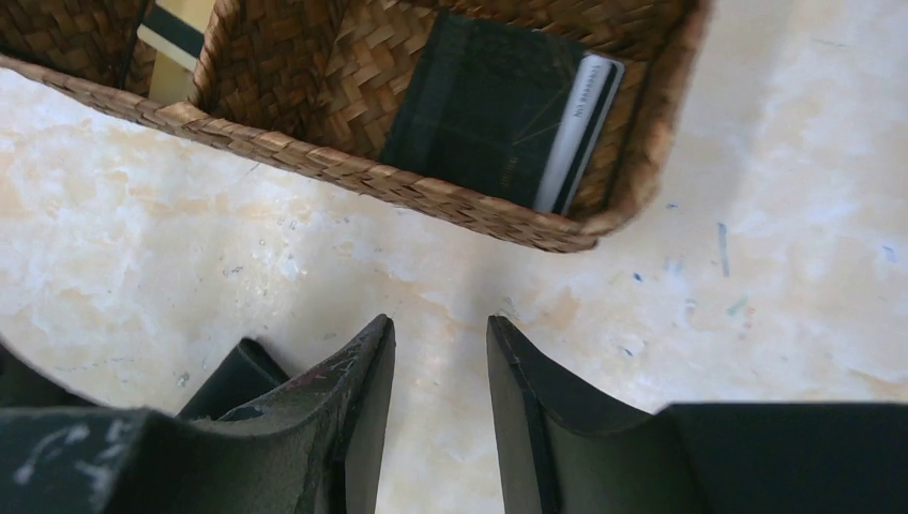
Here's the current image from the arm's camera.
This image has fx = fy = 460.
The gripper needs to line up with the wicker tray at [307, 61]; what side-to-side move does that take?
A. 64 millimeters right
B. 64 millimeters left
B
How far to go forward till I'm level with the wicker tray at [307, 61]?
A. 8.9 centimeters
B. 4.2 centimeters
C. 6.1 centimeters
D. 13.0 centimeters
D
